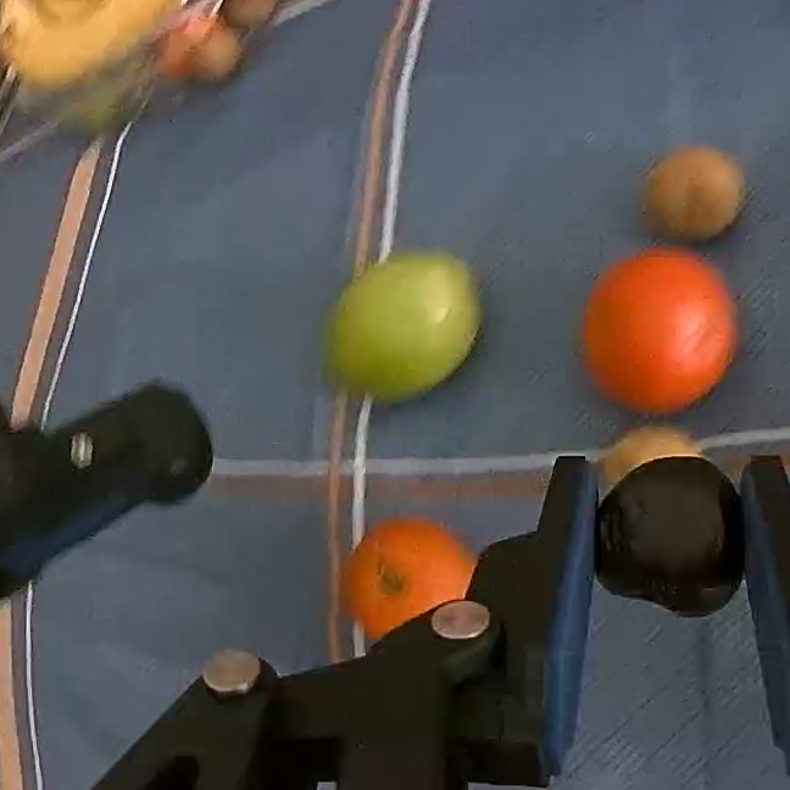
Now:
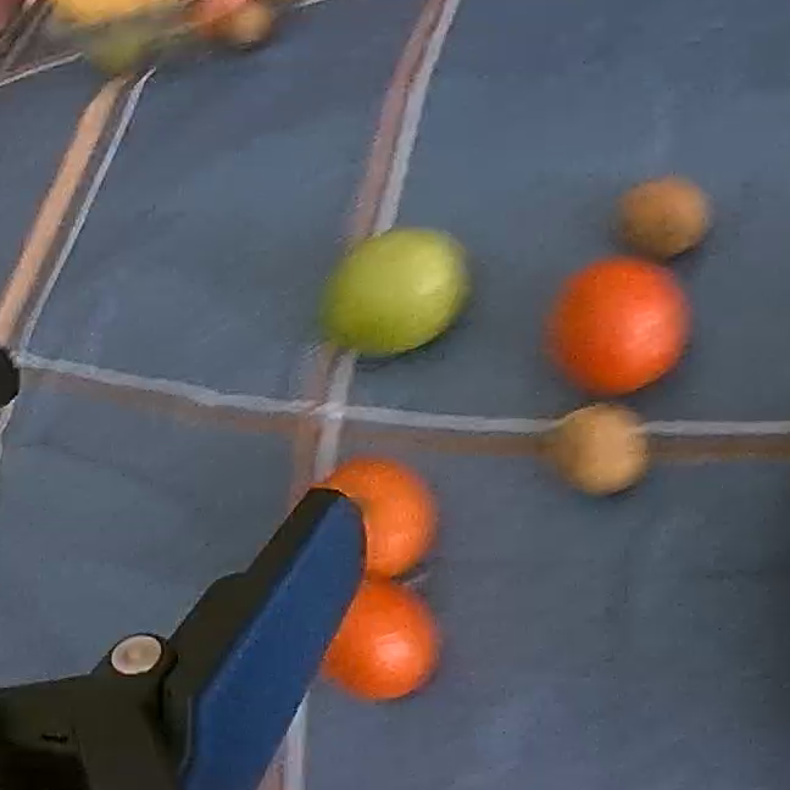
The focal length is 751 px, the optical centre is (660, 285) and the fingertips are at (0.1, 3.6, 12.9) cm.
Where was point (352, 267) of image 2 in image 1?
[356, 302]
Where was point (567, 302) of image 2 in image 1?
[598, 310]
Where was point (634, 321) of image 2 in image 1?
[679, 321]
